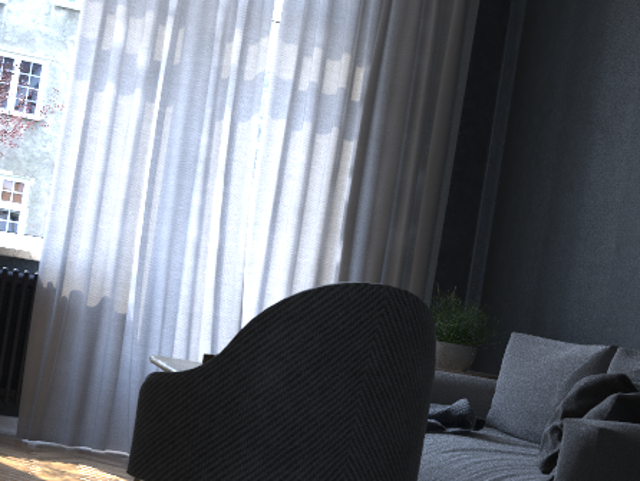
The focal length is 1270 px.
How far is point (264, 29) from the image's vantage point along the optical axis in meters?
5.95

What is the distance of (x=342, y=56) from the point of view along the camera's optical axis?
6.03 meters

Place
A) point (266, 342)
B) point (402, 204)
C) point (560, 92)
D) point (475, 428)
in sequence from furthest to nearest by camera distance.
point (402, 204) → point (560, 92) → point (475, 428) → point (266, 342)

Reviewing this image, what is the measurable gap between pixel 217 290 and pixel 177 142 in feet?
2.28

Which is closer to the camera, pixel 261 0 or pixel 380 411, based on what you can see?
pixel 380 411

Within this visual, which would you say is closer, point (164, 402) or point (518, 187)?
point (164, 402)

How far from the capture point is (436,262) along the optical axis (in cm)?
614

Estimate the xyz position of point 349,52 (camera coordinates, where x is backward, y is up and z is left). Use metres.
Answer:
(-6.05, 0.88, -0.14)

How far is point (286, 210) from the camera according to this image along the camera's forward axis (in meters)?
5.91

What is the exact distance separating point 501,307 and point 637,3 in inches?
61.2

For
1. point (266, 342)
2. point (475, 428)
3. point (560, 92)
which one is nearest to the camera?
point (266, 342)

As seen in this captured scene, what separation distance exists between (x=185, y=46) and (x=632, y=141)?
213 cm

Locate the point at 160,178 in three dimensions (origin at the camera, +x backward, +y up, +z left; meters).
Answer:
(-5.77, 0.27, 0.72)

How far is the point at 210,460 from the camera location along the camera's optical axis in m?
2.43

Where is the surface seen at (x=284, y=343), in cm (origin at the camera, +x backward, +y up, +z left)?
(-241, -20, 7)

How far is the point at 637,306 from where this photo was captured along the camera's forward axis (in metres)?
4.56

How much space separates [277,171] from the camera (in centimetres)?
595

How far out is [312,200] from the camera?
5942mm

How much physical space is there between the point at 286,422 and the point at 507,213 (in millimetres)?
3732

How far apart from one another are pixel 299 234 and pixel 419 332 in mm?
3435

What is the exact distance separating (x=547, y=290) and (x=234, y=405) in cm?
316

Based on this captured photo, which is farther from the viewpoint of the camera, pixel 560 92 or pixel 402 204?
pixel 402 204

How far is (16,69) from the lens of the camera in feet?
18.4
